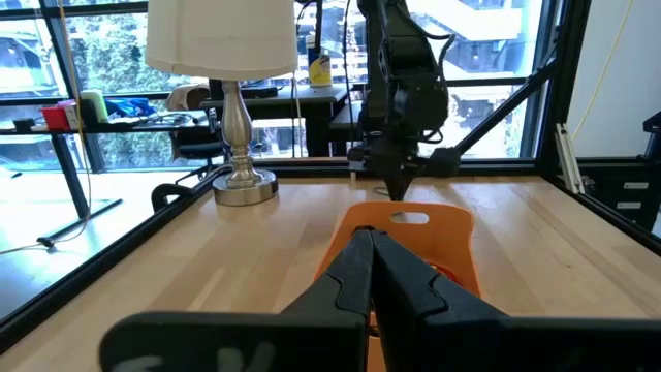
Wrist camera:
the surface at <52, 218> vs the surface at <603, 129> farther: the surface at <52, 218>
the surface at <144, 233> camera range: 1.7 ft
the surface at <142, 157> vs the surface at <318, 127> nearer camera: the surface at <318, 127>
the surface at <603, 129> ↔ the surface at <152, 162> distance: 12.2 ft
the surface at <359, 221> z distance from camera: 1.3 ft
depth of the surface at <152, 162>: 11.4 ft
